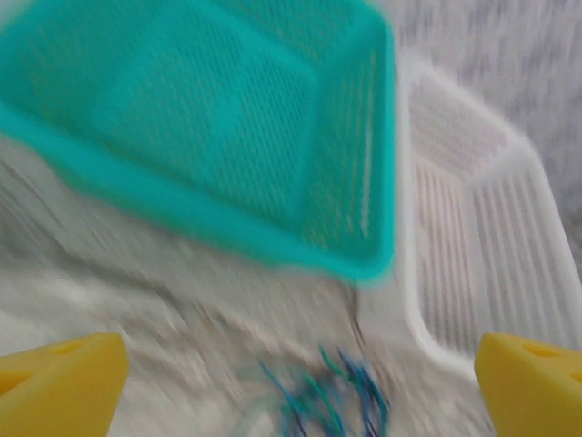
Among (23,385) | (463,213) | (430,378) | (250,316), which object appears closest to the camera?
(23,385)

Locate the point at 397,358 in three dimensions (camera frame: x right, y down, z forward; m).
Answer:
(0.102, 0.138, 0.353)

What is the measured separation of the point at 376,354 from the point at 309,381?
82mm

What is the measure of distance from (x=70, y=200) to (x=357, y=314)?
260 mm

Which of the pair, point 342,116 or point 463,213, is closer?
point 342,116

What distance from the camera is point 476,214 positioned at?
1.671ft

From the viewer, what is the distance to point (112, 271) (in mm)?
252

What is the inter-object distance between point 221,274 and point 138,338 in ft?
0.255

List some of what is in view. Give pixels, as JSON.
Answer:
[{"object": "cables", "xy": [332, 397]}]

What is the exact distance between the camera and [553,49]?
482mm

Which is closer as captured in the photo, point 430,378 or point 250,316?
point 250,316

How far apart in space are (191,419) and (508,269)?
40.2 cm

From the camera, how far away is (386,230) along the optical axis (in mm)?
260

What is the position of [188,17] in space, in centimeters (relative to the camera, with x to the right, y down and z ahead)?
(-11.8, -22.2, 39.0)

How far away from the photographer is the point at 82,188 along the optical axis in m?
0.259

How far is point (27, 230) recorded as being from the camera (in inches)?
9.25

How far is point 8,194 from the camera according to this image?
23.8 cm

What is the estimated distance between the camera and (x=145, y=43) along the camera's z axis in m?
0.341
